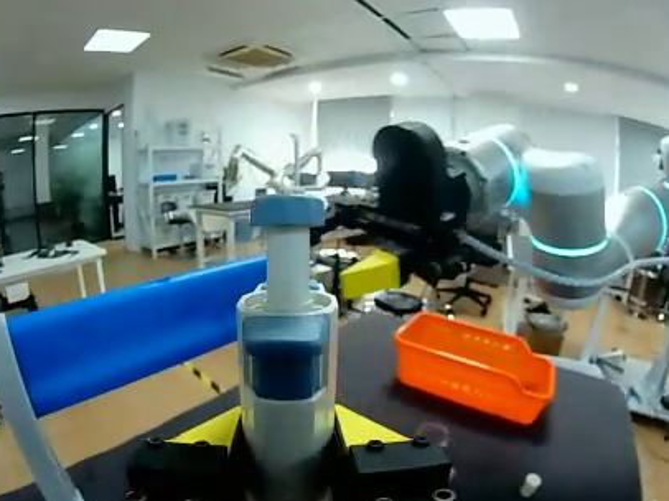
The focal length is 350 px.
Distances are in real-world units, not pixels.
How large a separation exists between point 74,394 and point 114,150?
20.007 ft

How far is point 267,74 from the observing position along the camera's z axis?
4631 mm

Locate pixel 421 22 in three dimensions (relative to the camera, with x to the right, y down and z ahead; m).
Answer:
(0.880, -2.141, 2.716)

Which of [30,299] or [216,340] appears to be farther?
[30,299]

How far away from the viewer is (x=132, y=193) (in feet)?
13.841

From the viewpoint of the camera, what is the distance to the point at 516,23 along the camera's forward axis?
7.554 ft

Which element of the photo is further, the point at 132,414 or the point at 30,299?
the point at 30,299

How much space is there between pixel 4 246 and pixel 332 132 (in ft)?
17.721

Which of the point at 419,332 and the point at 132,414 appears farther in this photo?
the point at 132,414

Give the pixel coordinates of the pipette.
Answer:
[285, 393]

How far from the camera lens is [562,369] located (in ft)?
2.064

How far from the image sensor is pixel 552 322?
6.686ft

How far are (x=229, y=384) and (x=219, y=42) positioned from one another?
3489 millimetres

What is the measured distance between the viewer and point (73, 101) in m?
4.030

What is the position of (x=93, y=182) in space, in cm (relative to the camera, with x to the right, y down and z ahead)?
(-384.6, -120.8, 462.4)

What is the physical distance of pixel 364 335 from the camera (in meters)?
0.772

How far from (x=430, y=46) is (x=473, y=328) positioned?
3.713 meters

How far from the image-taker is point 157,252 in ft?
14.013
